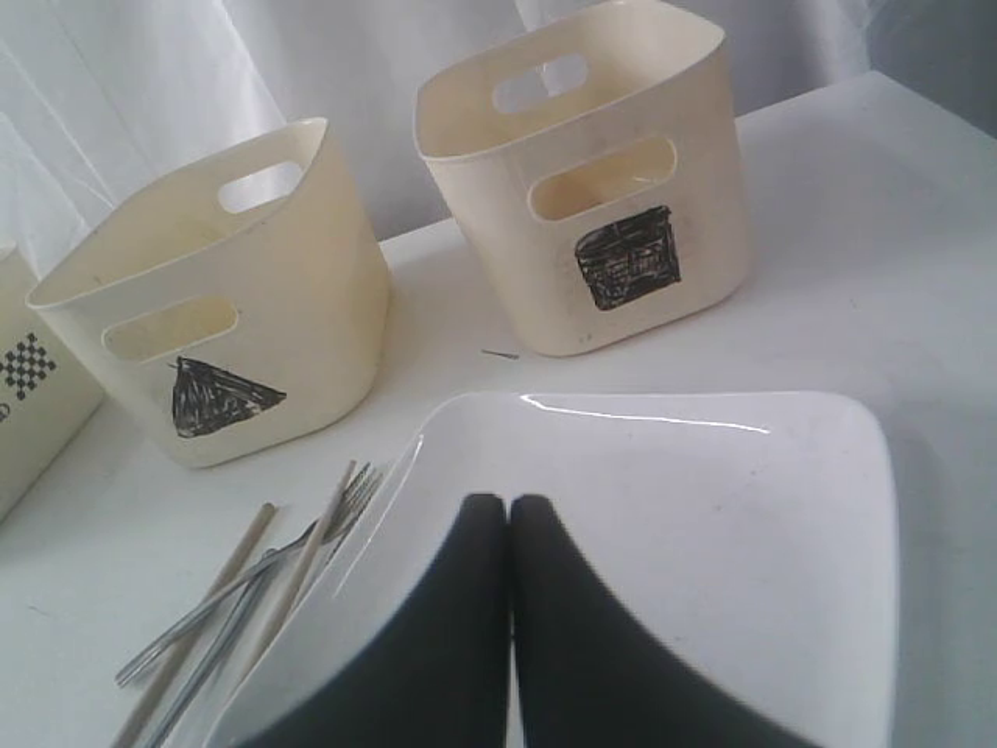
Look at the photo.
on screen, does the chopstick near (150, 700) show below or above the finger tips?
below
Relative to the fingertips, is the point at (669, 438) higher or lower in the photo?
higher
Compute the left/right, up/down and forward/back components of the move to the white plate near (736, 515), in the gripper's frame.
right 10.1 cm, down 10.7 cm, forward 17.6 cm
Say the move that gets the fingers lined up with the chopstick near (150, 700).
left 16.2 cm, down 21.0 cm
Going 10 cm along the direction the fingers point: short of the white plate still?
yes
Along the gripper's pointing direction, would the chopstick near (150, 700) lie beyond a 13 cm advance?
yes
